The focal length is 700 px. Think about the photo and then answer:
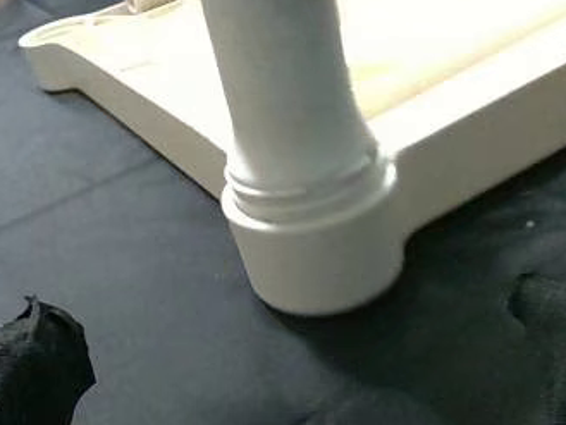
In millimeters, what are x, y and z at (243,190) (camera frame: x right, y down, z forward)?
(-10, -6, 192)

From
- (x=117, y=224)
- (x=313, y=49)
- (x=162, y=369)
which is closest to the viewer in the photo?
(x=313, y=49)

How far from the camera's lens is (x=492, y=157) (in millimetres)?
232

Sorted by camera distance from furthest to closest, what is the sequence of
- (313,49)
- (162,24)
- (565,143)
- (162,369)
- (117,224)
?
(162,24)
(117,224)
(565,143)
(162,369)
(313,49)

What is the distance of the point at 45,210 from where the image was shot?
32.1cm

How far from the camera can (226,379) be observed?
0.659ft

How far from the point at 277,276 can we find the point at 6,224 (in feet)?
0.55

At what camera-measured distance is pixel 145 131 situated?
346 millimetres

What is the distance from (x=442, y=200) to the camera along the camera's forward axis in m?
0.23

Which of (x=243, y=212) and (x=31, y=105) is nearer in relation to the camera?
(x=243, y=212)

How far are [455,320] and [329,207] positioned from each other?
0.05 m

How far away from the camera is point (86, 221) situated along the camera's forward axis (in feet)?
1.00

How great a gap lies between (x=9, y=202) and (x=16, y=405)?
0.28 m

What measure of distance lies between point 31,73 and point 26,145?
14.4 cm

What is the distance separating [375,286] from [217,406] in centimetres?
5.7

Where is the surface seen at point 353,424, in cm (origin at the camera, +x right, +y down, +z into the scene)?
(1.8, 5.3, 17.7)

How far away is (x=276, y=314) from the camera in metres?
0.22

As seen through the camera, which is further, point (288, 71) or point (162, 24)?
point (162, 24)

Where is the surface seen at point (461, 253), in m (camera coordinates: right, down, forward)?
(0.057, 0.013, 0.227)

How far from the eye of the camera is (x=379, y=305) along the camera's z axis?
0.21 metres

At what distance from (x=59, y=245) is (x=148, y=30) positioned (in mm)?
194

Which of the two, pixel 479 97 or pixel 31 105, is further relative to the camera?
pixel 31 105

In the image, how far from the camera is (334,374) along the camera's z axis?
19.3 cm
